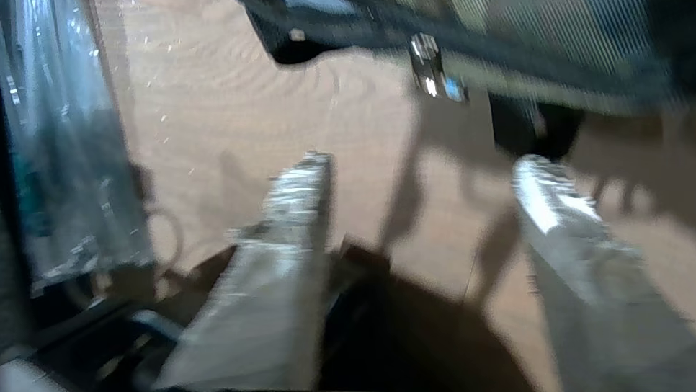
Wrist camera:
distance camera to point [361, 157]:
43 cm
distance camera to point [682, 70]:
15 cm
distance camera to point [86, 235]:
63 cm
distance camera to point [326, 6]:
21 cm
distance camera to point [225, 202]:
55 cm
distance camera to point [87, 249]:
63 cm
